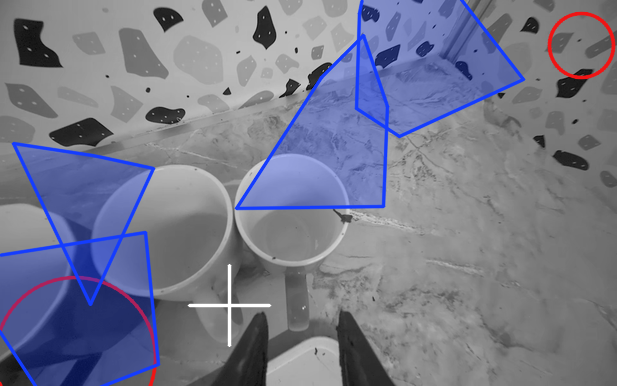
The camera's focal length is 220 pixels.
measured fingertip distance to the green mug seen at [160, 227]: 14.0 centimetres
